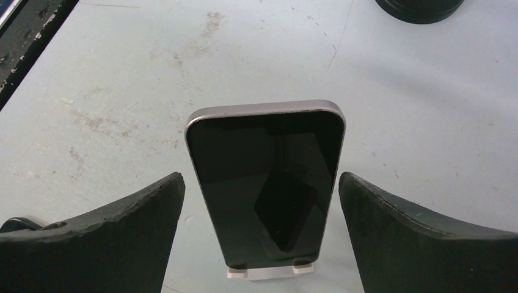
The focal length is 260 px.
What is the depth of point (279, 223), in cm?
16.1
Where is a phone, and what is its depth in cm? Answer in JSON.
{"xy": [265, 146], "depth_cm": 11.7}
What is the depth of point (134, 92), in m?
0.290
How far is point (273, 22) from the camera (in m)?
0.307
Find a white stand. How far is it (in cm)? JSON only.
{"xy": [267, 274], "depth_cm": 23.7}
